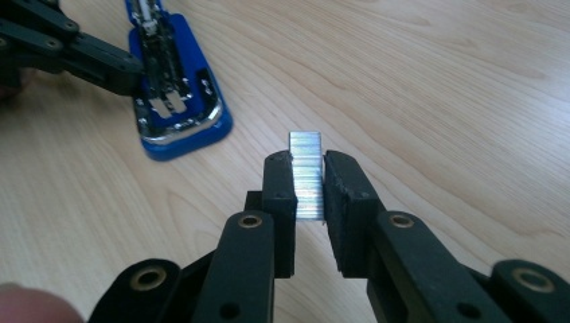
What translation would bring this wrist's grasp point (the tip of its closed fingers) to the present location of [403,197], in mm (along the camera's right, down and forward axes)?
(55, 13, 43)

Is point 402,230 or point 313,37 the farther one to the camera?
point 313,37

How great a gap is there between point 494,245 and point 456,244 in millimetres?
17

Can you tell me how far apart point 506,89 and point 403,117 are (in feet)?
0.23

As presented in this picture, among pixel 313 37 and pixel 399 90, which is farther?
pixel 313 37

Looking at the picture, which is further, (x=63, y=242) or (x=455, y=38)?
(x=455, y=38)

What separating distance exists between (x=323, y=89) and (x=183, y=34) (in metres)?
0.12

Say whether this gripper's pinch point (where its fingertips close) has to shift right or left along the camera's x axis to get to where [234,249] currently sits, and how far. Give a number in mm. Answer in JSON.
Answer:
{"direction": "left", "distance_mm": 19}

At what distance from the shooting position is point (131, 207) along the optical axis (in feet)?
0.55

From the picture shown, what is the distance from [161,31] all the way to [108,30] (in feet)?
0.33

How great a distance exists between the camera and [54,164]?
0.616 ft

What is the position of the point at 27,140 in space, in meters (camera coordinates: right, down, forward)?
(-0.178, -0.014, 0.201)

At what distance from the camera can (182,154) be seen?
0.593 feet

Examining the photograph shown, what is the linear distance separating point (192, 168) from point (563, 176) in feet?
0.67

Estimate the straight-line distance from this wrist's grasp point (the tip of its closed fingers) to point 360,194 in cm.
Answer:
4.2

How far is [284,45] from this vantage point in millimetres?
226

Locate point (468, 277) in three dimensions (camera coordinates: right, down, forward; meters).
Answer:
(0.033, 0.021, 0.052)

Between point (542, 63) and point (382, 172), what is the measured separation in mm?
140

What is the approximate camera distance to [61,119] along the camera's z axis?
8.20 inches

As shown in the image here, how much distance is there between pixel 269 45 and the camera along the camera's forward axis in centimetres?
22.8

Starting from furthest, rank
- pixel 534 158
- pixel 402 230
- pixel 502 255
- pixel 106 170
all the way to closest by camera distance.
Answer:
pixel 106 170
pixel 534 158
pixel 502 255
pixel 402 230

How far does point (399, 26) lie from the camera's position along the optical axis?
225 mm

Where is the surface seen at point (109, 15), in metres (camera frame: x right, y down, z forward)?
(-0.163, -0.136, 0.270)

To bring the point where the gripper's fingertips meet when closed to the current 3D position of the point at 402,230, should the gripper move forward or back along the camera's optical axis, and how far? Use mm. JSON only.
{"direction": "back", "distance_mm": 48}

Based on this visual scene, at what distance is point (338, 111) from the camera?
18.9 centimetres

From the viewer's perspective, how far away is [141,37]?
20.5cm

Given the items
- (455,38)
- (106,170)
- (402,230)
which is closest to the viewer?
(402,230)
